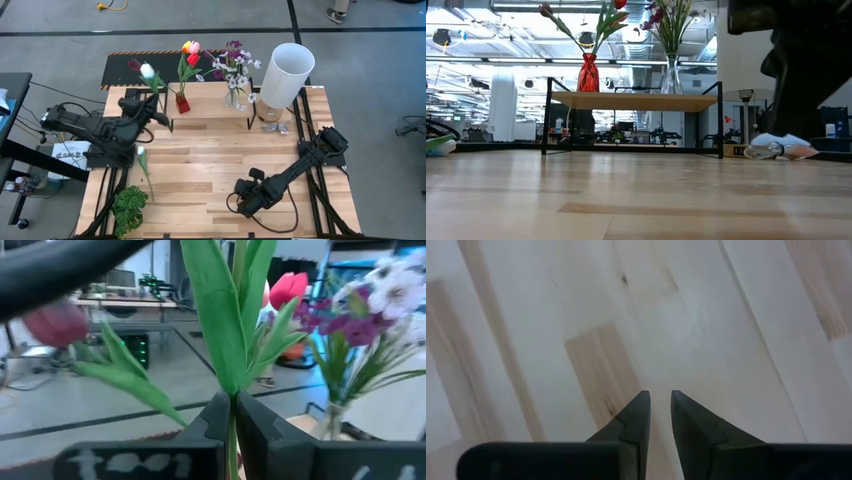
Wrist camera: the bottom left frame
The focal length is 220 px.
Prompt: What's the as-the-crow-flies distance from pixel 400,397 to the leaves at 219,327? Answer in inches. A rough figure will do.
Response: 19 inches

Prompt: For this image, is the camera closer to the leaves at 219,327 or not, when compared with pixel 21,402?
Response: yes

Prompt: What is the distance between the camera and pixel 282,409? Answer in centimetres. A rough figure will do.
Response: 237 centimetres

